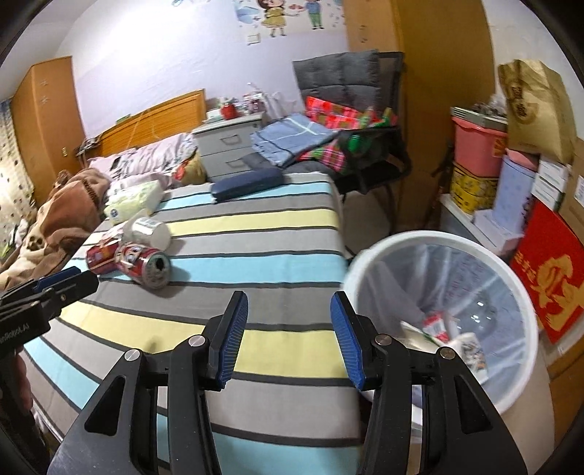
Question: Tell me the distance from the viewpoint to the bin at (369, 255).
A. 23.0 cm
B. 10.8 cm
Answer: A.

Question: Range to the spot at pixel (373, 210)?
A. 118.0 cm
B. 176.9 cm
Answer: A.

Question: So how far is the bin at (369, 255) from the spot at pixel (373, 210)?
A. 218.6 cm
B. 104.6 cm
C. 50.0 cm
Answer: B.

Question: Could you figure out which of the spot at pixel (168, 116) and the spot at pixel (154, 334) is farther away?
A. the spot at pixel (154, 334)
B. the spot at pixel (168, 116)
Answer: B.

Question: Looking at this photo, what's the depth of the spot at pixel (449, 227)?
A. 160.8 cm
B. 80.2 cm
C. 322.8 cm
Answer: B.

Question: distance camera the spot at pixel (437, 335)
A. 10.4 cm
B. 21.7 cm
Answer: B.

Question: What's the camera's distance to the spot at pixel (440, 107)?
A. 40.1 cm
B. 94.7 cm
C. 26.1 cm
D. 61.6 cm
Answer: D.

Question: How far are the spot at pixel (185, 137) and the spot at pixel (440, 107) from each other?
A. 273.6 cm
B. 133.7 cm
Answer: B.

